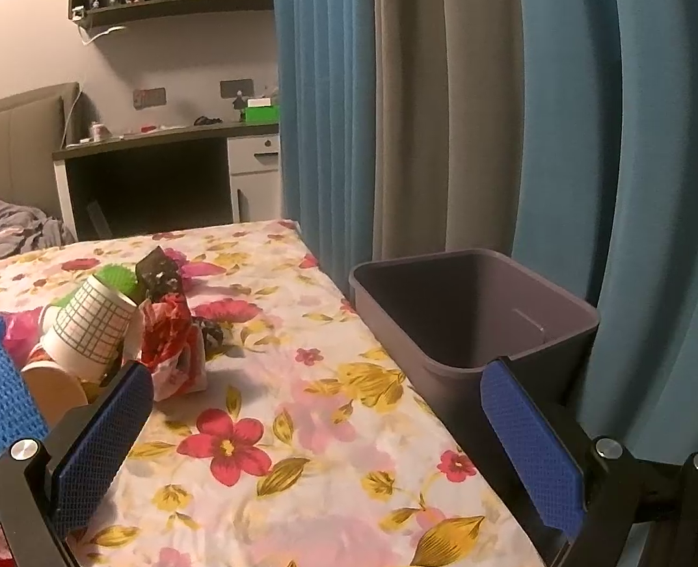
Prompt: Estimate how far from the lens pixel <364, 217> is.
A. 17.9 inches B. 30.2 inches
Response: B.

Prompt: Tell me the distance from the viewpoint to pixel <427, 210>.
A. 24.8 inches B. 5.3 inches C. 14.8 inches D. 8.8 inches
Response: A.

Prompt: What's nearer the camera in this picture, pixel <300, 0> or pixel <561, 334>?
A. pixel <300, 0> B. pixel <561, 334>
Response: B.

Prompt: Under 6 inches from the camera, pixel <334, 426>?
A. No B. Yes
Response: A.

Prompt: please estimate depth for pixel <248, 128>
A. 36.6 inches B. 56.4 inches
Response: B.

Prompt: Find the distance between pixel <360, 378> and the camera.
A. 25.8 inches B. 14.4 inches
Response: B.

